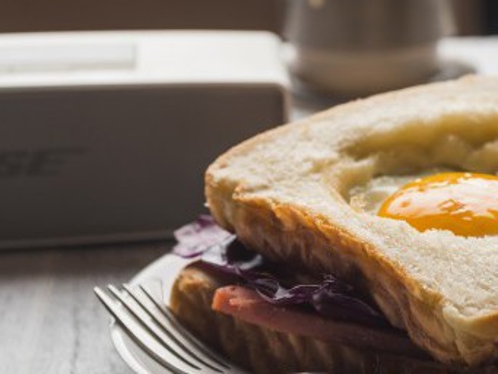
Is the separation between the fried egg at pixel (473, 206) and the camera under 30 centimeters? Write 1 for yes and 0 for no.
0
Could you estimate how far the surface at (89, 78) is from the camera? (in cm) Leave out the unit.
58.7
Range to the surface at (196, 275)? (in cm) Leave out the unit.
49.2
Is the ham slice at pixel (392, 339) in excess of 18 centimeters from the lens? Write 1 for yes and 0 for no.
1
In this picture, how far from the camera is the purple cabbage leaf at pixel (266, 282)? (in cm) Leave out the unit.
47.2
